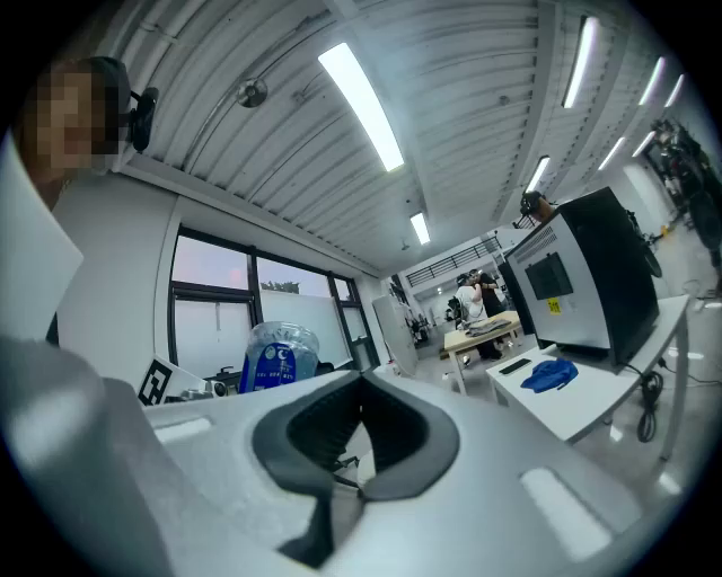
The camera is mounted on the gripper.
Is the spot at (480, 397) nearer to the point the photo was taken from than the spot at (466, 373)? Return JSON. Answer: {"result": true}
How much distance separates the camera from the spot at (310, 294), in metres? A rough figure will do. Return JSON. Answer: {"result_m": 2.8}
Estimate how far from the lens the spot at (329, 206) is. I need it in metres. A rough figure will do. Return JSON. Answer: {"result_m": 2.2}
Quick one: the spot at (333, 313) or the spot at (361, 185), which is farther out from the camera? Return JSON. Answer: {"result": "spot at (333, 313)"}
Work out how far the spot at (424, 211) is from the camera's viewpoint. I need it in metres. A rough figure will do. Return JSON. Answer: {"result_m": 2.8}
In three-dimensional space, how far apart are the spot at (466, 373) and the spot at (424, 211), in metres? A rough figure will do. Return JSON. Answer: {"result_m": 2.8}
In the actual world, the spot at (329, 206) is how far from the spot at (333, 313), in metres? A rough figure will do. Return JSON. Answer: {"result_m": 1.8}
